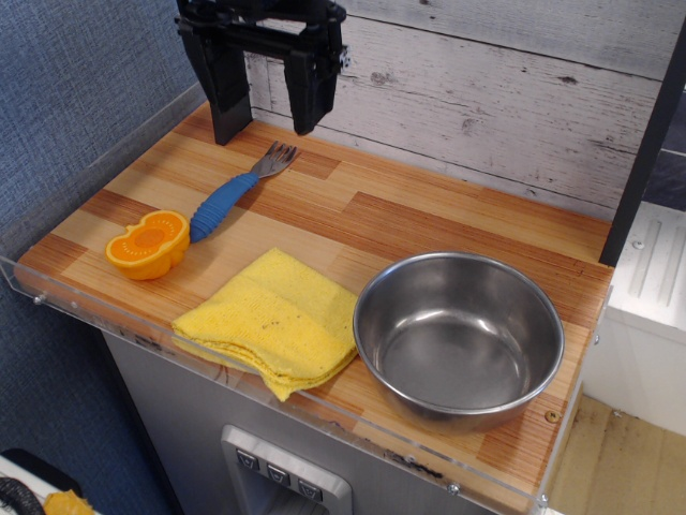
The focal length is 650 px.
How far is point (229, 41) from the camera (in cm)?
33.5
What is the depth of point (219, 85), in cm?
35.5
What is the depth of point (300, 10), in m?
0.300
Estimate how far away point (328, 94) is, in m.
0.344
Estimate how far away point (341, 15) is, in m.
0.295
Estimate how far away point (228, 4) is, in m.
0.310
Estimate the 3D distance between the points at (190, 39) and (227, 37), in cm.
2.0
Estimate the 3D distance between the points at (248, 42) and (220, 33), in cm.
1.8
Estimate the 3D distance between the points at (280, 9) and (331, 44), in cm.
2.9
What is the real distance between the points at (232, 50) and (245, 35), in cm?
3.1
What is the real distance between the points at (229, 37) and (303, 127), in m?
0.059
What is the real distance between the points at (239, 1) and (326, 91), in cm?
6.4
